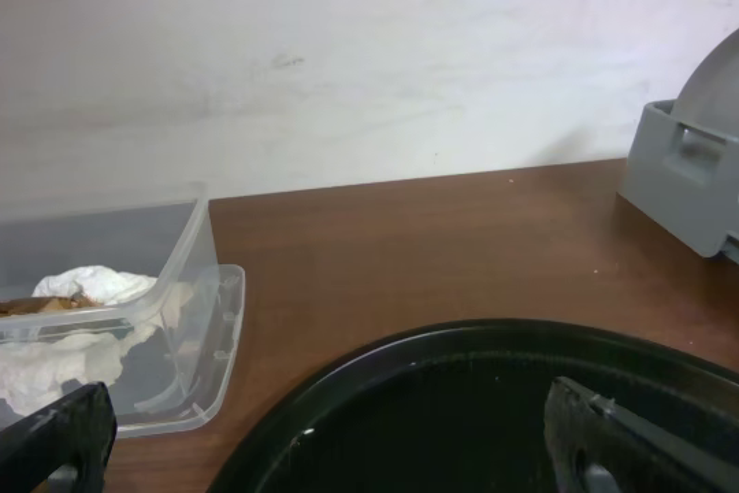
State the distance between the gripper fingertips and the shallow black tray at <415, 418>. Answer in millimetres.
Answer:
Around 213 mm, I'd say.
